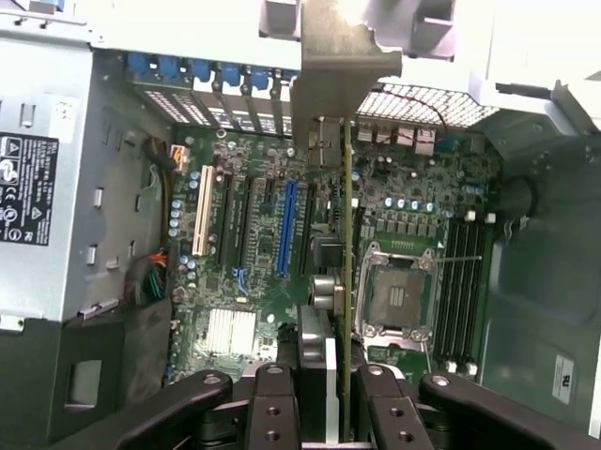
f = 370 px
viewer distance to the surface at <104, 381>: 240 millimeters.
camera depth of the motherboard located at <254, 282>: 362 millimeters.
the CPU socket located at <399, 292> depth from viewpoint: 365 millimeters.
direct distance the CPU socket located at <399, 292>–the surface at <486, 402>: 281 millimeters.
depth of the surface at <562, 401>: 254 millimeters.
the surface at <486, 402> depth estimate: 89 millimeters.
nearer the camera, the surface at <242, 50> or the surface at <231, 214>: The surface at <242, 50>.
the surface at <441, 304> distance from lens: 364 millimeters.
